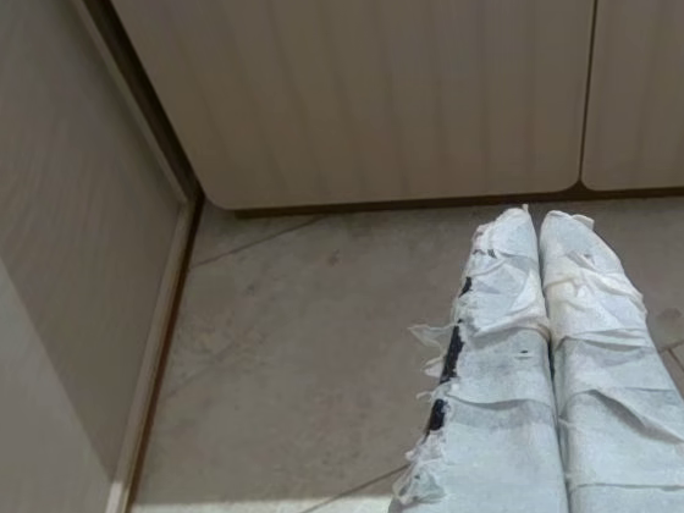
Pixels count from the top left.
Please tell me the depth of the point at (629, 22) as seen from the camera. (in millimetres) 696 millimetres
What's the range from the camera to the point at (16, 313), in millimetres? 655 millimetres
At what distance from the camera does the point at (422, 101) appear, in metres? 0.797 metres
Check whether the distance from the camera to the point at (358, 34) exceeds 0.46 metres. Yes
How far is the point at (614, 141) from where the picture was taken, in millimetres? 815 millimetres
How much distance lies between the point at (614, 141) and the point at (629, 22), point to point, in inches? 6.0 inches
